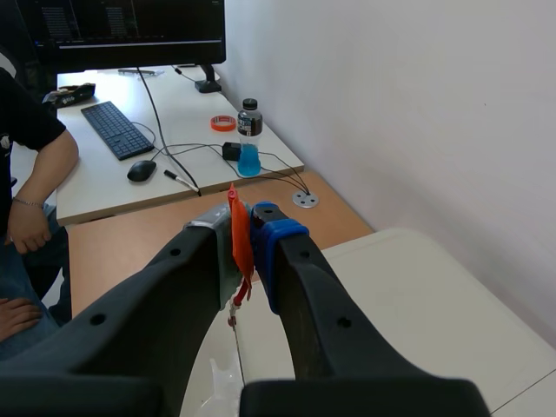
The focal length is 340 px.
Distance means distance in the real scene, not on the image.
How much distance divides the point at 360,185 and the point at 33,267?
97.7cm

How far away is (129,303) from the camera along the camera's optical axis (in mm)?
68

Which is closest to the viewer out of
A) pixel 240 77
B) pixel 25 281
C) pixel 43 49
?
pixel 25 281

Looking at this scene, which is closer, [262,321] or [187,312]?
[187,312]

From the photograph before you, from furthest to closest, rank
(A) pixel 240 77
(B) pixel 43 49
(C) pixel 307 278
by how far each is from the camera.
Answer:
(A) pixel 240 77, (B) pixel 43 49, (C) pixel 307 278

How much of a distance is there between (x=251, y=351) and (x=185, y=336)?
1.088 ft

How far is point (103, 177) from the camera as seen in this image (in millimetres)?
948

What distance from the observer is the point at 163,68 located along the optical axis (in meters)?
1.615

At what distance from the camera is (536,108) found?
1.610 feet

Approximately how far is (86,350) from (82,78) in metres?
1.718

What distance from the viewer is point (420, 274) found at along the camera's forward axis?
0.498m

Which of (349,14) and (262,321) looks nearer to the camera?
(262,321)

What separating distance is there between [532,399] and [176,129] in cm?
114.3

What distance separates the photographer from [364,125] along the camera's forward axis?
2.718 ft

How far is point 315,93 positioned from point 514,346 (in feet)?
2.531

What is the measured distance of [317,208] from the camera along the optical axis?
36.79 inches

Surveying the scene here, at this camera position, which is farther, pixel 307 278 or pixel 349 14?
pixel 349 14

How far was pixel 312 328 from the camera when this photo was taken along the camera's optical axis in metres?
0.067

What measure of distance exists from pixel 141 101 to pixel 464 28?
1.156 meters

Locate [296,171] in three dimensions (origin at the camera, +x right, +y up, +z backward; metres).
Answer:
(0.041, 0.110, -1.064)

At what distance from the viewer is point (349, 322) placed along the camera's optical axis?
2.65 inches

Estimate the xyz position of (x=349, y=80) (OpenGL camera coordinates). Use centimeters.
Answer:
(16.3, 31.1, -83.4)

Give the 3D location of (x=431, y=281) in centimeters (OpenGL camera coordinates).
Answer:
(21.3, -10.9, -48.8)
